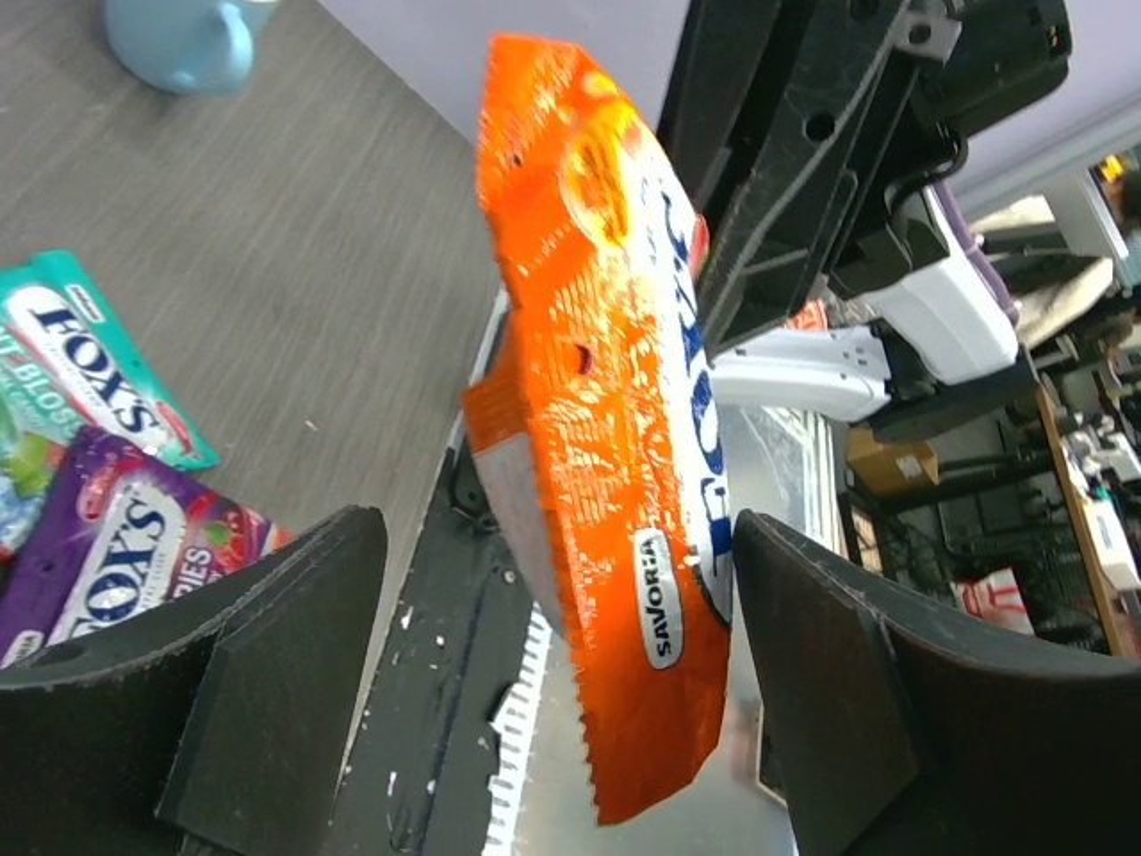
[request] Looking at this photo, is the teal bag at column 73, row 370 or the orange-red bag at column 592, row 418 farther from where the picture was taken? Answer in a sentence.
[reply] From the camera's viewpoint, the farther of the teal bag at column 73, row 370 and the orange-red bag at column 592, row 418 is the teal bag.
